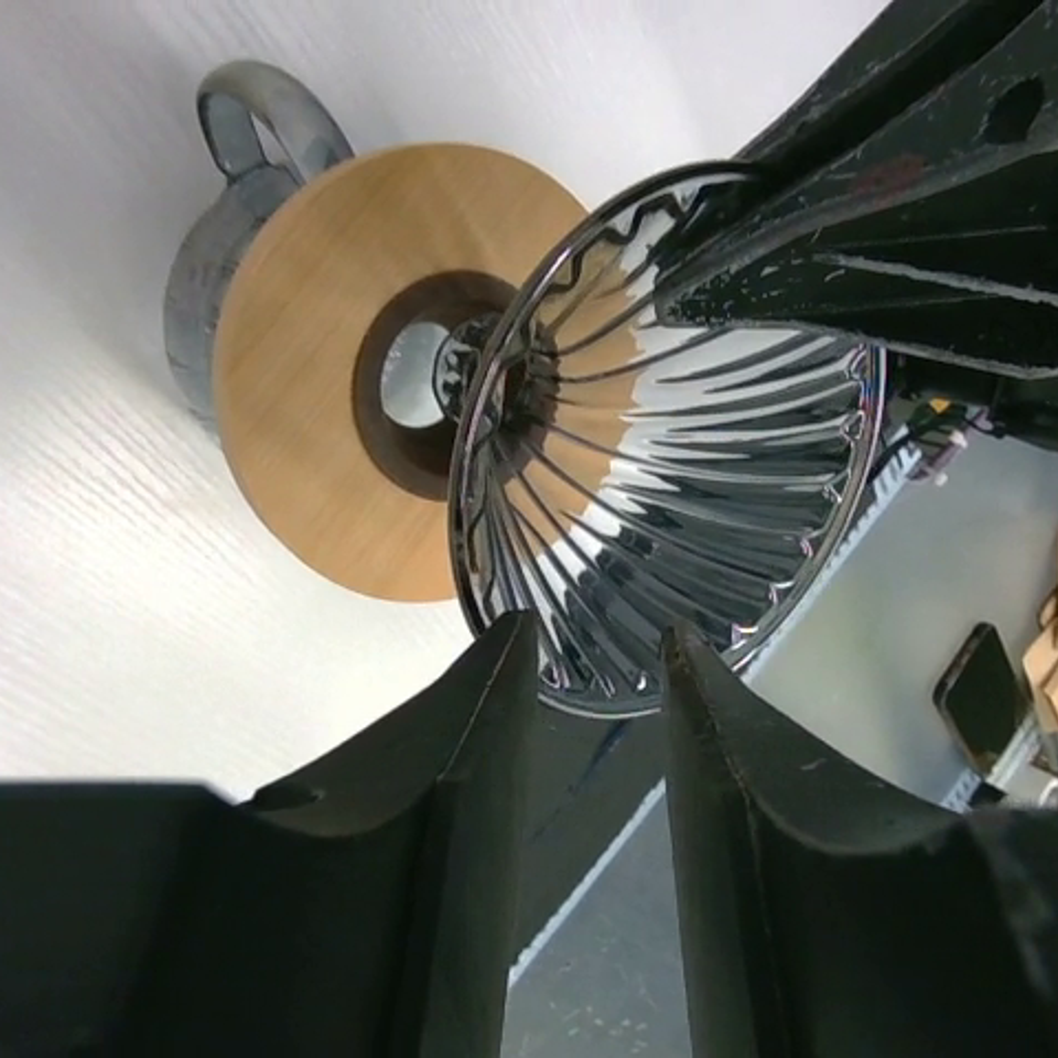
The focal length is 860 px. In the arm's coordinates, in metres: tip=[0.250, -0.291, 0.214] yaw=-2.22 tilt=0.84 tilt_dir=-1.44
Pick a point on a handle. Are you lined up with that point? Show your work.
Handle: pixel (294, 109)
Spot straight below the gripper: (367, 516)
Offset right in the picture ≈ 0.002 m
Offset up in the picture ≈ 0.100 m
Picture right, in the arm's axes = (cos(yaw), sin(yaw)) = (cos(-2.22), sin(-2.22)) = (-0.605, -0.797)
Picture up, in the arm's axes = (-sin(yaw), cos(yaw)) = (0.797, -0.605)
Move = offset right · picture right + offset up · picture up = 0.002 · (-0.605, -0.797) + 0.100 · (0.797, -0.605) = (0.078, -0.062) m
Target = tip + move = (0.250, -0.291) + (0.078, -0.062) = (0.328, -0.353) m
Distance to move = √(0.078² + (-0.062)²) = 0.100 m
Lined up (within 0.02 m)? 0.100 ≥ 0.02, so no
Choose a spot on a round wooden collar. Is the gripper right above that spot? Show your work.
Round wooden collar: pixel (426, 232)
Spot straight below the gripper: (367, 516)
Offset right in the picture ≈ 0.020 m
Offset up in the picture ≈ 0.069 m
Picture right, in the arm's axes = (cos(yaw), sin(yaw)) = (cos(-2.22), sin(-2.22)) = (-0.605, -0.797)
Picture up, in the arm's axes = (-sin(yaw), cos(yaw)) = (0.797, -0.605)
Move = offset right · picture right + offset up · picture up = 0.020 · (-0.605, -0.797) + 0.069 · (0.797, -0.605) = (0.043, -0.058) m
Target = tip + move = (0.250, -0.291) + (0.043, -0.058) = (0.293, -0.349) m
Distance to move = √(0.043² + (-0.058)²) = 0.072 m
Lined up (within 0.02 m)? 0.072 ≥ 0.02, so no
